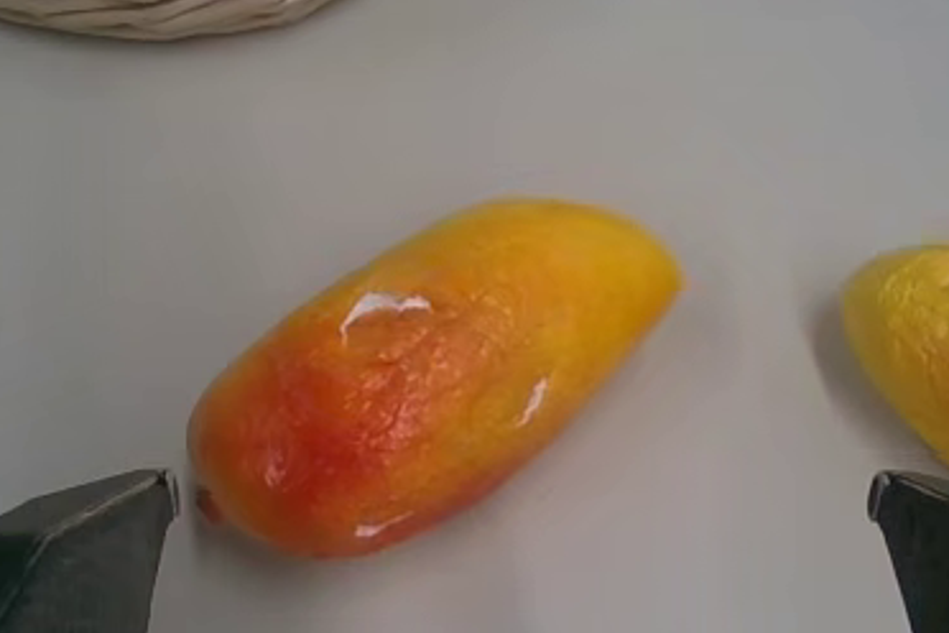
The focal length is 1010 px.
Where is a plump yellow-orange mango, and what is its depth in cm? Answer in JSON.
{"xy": [401, 394], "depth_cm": 19.8}
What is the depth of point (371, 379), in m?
0.197
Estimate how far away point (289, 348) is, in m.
0.203
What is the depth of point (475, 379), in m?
0.202
